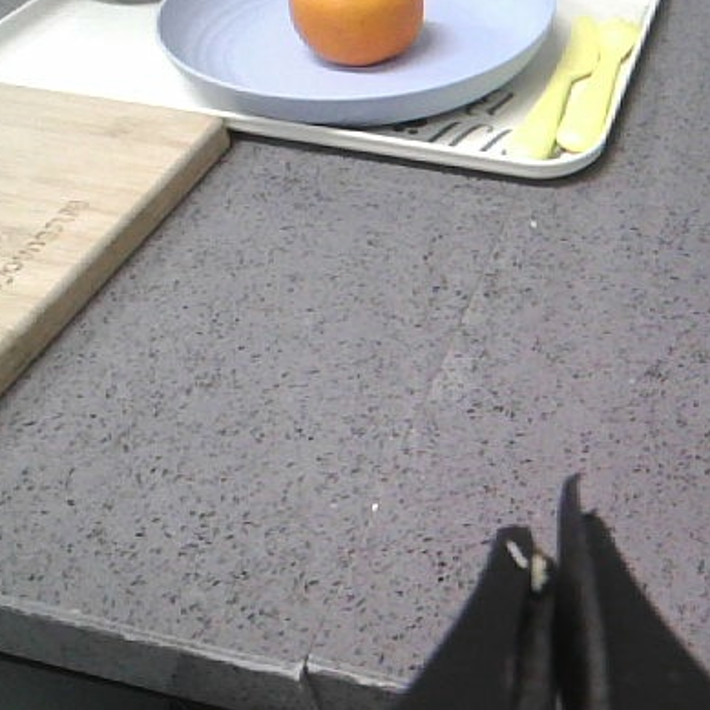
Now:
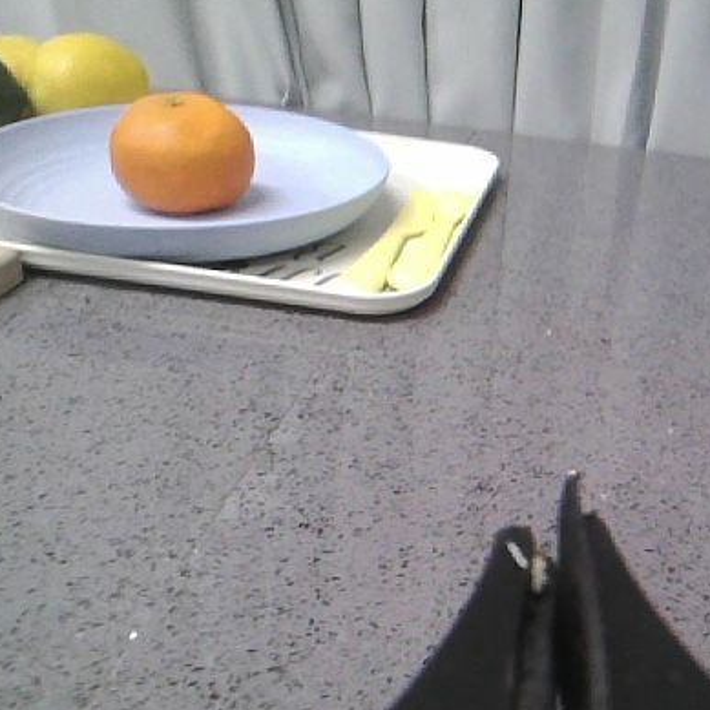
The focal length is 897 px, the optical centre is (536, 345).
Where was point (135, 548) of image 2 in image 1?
[365, 427]
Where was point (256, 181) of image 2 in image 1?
[425, 23]
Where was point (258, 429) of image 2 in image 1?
[451, 308]
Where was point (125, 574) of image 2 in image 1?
[360, 450]
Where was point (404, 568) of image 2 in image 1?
[585, 453]
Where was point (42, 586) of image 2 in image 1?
[298, 460]
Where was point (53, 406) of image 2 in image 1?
[278, 283]
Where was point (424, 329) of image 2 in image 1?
[593, 193]
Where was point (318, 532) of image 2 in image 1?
[511, 415]
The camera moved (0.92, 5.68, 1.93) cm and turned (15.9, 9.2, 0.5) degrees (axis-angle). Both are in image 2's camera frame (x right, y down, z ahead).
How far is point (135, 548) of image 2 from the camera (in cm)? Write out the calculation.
In image 1: (365, 427)
Lens distortion: small
With the camera's turn undone = (365, 427) rotated by (-15.9, -9.2, -0.5) degrees = (193, 705)
Parallax in y = 705 - 548 = 157 px
Pixels from centre = 705 - 345 = 360 px
Depth = (focal length * move down - pixels from centre * move ahead) / parallax = (897 * 5.68 - 360 * 1.93) / 157 = (5094.96 - 694.8) / 157 = 4400.16 / 157 = 28.0 cm
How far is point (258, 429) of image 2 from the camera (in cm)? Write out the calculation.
In image 1: (451, 308)
Lens distortion: small
With the camera's turn undone = (451, 308) rotated by (-15.9, -9.2, -0.5) degrees = (297, 566)
Parallax in y = 566 - 429 = 137 px
Pixels from centre = 566 - 345 = 221 px
Depth = (focal length * move down - pixels from centre * move ahead) / parallax = (897 * 5.68 - 221 * 1.93) / 137 = (5094.96 - 426.53) / 137 = 4668.43 / 137 = 34.1 cm
